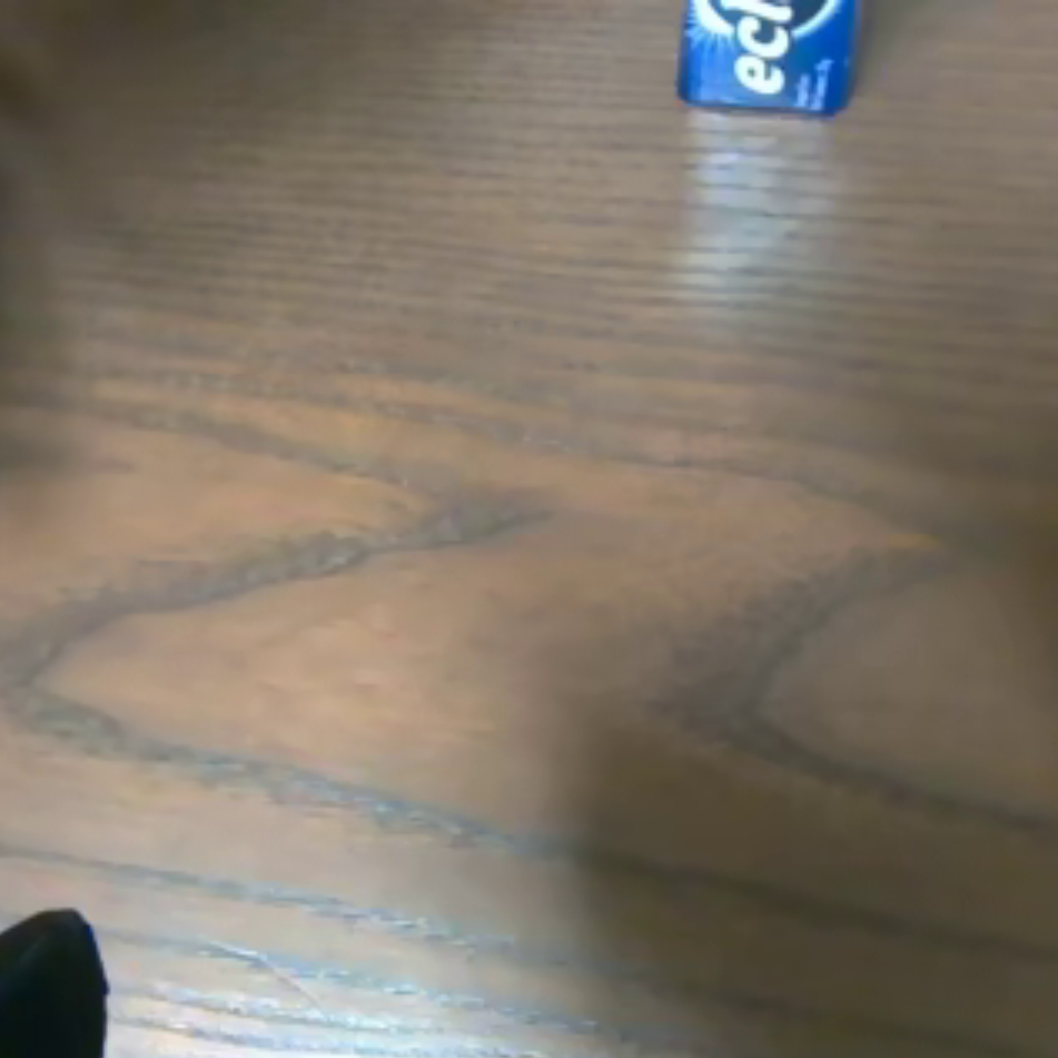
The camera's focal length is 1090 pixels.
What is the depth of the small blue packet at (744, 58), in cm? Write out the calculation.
Actual span ≈ 3.7 cm
Edges: (682, 58), (852, 58)
Apparent span = 852 - 682 = 170 px
Depth = focal length × actual span / apparent span = 1090 × 3.7 / 170 = 23.7 cm
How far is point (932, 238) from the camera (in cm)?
23.2
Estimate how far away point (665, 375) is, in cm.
22.4
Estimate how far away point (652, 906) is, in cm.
19.0
